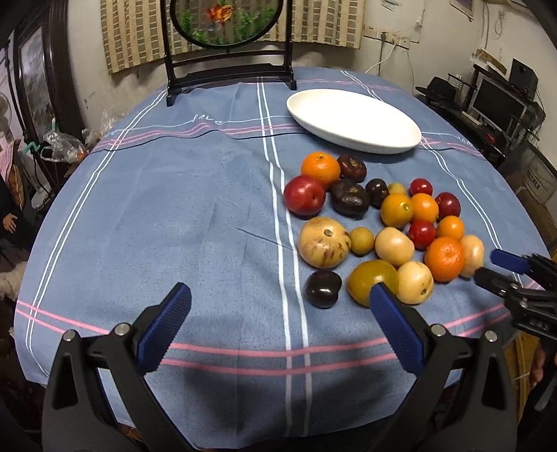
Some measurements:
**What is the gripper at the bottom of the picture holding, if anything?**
Nothing, it looks empty.

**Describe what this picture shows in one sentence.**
A table covered with a blue striped cloth holds a group of round red, orange, yellow and dark fruits and an empty white oval plate, with black gripper parts in the foreground.

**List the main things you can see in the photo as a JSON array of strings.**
["white oval plate", "blue striped tablecloth", "assorted round fruits", "black stand with a round panel", "patterned curtain", "black gripper parts"]

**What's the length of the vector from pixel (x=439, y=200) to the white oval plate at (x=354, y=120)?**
242 mm

